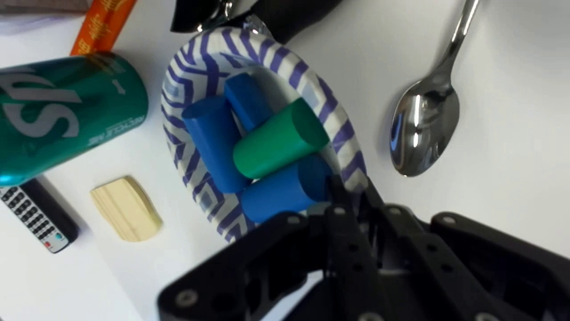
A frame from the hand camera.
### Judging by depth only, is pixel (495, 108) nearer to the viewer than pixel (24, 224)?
Yep.

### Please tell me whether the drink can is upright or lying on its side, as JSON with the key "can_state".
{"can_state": "lying on its side"}

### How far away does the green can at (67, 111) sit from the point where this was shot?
About 0.204 meters.

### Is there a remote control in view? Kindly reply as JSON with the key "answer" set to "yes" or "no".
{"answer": "yes"}

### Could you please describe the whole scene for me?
A patterned purple-and-white bowl holding blue and green cylinders sits on a white surface, with black gripper fingers reaching in at its edge. Around it are a green drink can, a remote control, a pale wooden-looking piece and a shiny metal spoon. Part of an orange item and some dark objects can be seen along the top.

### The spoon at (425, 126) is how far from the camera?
About 0.195 meters.

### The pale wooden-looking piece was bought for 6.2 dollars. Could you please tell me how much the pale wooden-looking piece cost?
The pale wooden-looking piece cost 6.2 dollars.

